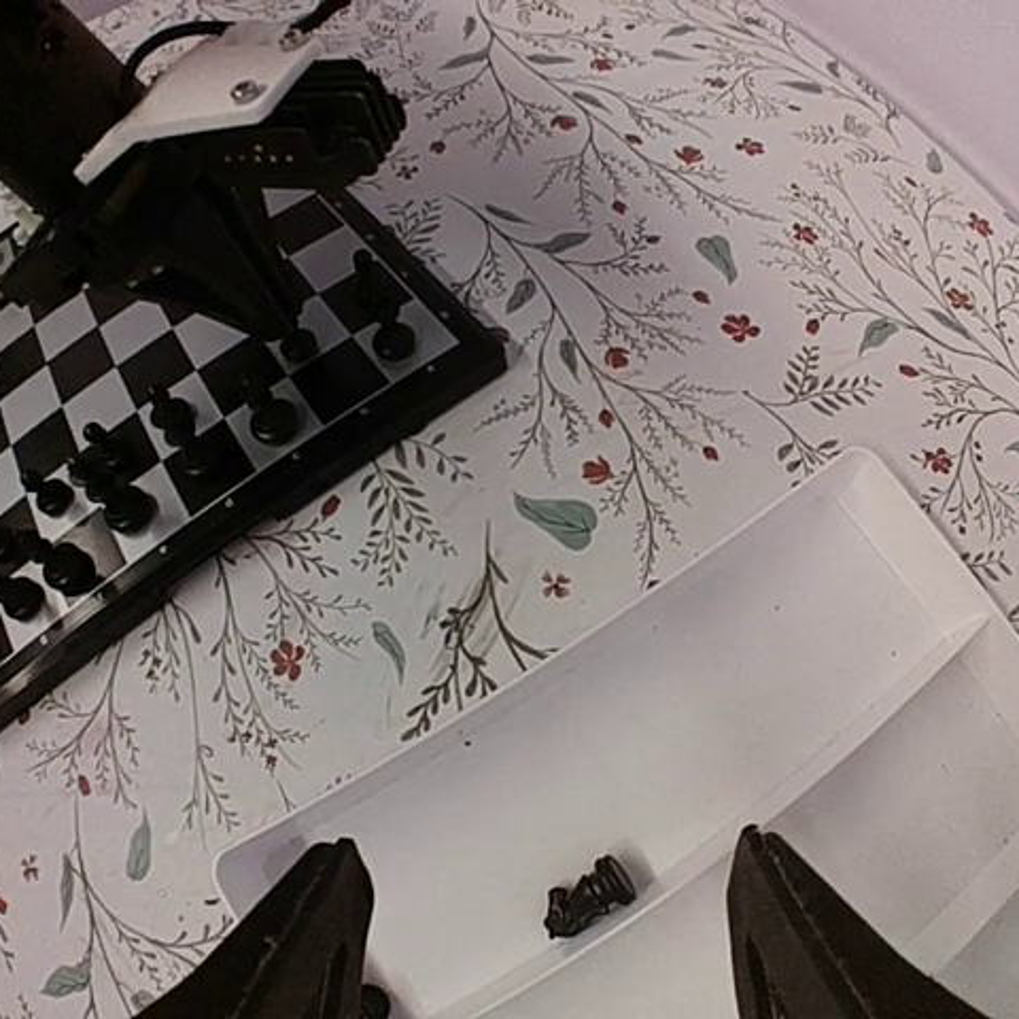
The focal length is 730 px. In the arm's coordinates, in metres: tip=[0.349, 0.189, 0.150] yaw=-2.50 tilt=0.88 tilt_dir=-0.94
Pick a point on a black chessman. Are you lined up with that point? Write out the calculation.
Black chessman: pixel (603, 890)
Where the gripper would land if lowered straight down: (537, 846)
Gap right in the image ~ 0.020 m
Gap up in the image ~ -0.015 m
Image right, in the arm's axes = (cos(yaw), sin(yaw)) = (cos(-2.50), sin(-2.50)) = (-0.801, -0.598)
Image up, in the arm's axes = (-sin(yaw), cos(yaw)) = (0.598, -0.801)
Move = gap right * image right + gap up * image up = 0.020 * (-0.801, -0.598) + (-0.015) * (0.598, -0.801) = (-0.025, 0.000) m
New position = tip + move = (0.349, 0.189) + (-0.025, 0.000) = (0.324, 0.189) m
Distance to move = sqrt((-0.025)**2 + 0.000**2) = 0.025 m
Lined up (within 0.02 m)? 0.025 >= 0.02, so no
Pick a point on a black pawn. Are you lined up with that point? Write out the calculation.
Black pawn: pixel (52, 493)
Where the gripper would land if lowered straight down: (537, 846)
Gap right in the image ~ -0.199 m
Gap up in the image ~ 0.125 m
Image right, in the arm's axes = (cos(yaw), sin(yaw)) = (cos(-2.50), sin(-2.50)) = (-0.801, -0.598)
Image up, in the arm's axes = (-sin(yaw), cos(yaw)) = (0.598, -0.801)
Move = gap right * image right + gap up * image up = -0.199 * (-0.801, -0.598) + 0.125 * (0.598, -0.801) = (0.234, 0.019) m
New position = tip + move = (0.349, 0.189) + (0.234, 0.019) = (0.583, 0.208) m
Distance to move = sqrt(0.234**2 + 0.019**2) = 0.235 m
Lined up (within 0.02 m)? 0.235 >= 0.02, so no
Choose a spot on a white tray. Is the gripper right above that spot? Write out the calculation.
White tray: pixel (824, 688)
Where the gripper would land if lowered straight down: (537, 846)
Gap right in the image ~ 0.104 m
Gap up in the image ~ 0.049 m
Image right, in the arm's axes = (cos(yaw), sin(yaw)) = (cos(-2.50), sin(-2.50)) = (-0.801, -0.598)
Image up, in the arm's axes = (-sin(yaw), cos(yaw)) = (0.598, -0.801)
Move = gap right * image right + gap up * image up = 0.104 * (-0.801, -0.598) + 0.049 * (0.598, -0.801) = (-0.054, -0.101) m
New position = tip + move = (0.349, 0.189) + (-0.054, -0.101) = (0.295, 0.088) m
Distance to move = sqrt((-0.054)**2 + (-0.101)**2) = 0.115 m
Lined up (within 0.02 m)? 0.115 >= 0.02, so no
